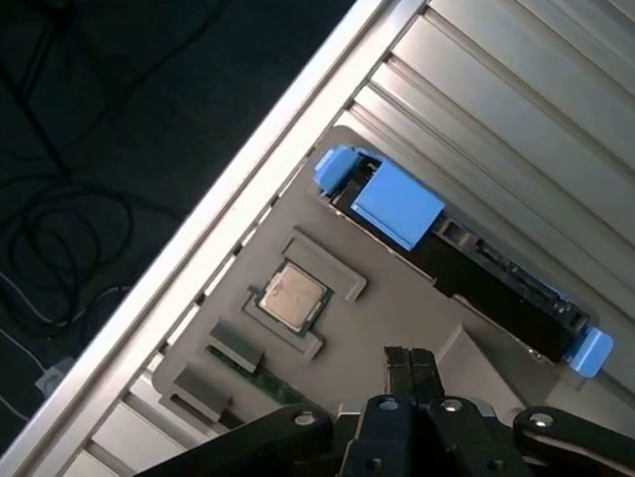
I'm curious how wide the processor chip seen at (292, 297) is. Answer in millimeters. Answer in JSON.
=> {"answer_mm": 34}
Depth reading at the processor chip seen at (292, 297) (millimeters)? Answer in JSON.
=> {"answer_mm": 314}
